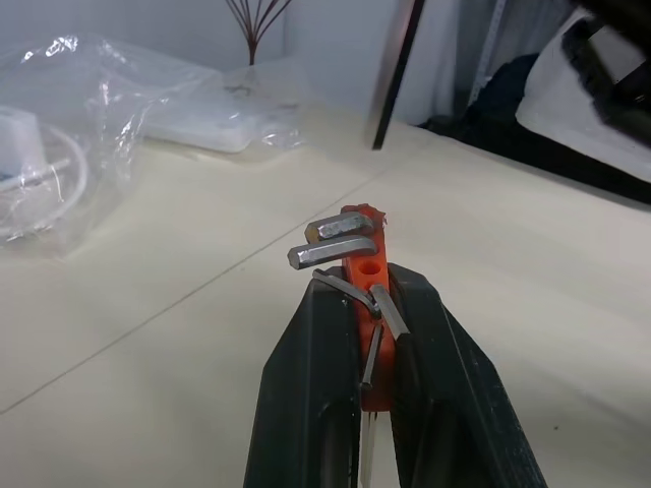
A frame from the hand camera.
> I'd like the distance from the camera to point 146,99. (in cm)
Depth: 40.4 cm.
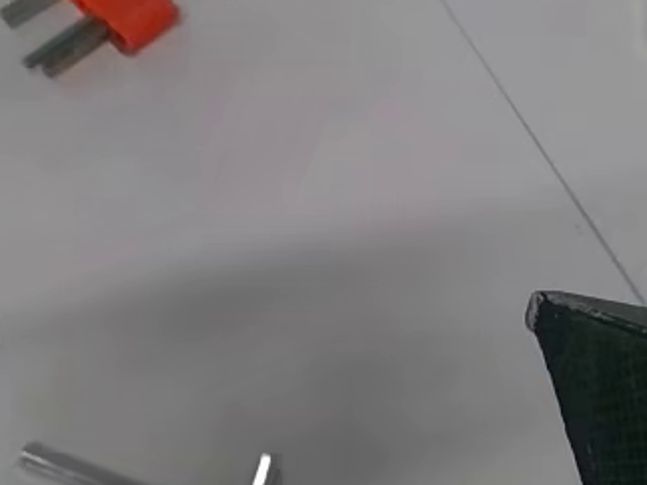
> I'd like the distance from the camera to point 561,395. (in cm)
Depth: 10.1 cm.
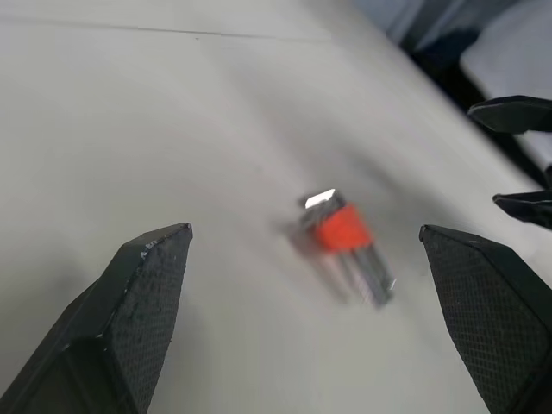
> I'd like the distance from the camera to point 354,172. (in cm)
Depth: 26.0 cm.
